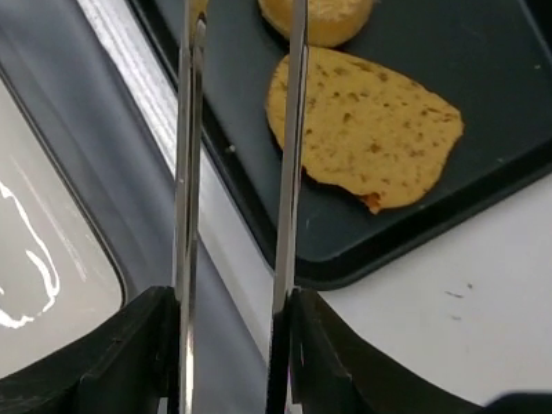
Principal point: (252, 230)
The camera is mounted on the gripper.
Q: camera frame is x right, y down, z forward. where is the tan slice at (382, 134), in cm?
A: (7.4, -5.5, 30.9)
